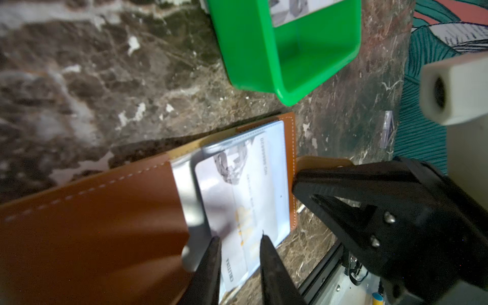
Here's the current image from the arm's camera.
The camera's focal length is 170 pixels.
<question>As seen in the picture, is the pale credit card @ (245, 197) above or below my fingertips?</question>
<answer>The pale credit card @ (245, 197) appears above the fingertips in the picture.</answer>
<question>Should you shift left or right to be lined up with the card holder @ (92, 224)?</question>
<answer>Looks like left.</answer>
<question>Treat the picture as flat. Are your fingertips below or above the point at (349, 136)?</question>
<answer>In the picture, the fingertips are below the point at (349, 136).</answer>
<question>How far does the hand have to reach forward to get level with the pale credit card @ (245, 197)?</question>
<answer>Estimated 23 mm.</answer>
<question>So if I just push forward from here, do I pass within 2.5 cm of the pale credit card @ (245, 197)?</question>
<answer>Yes</answer>
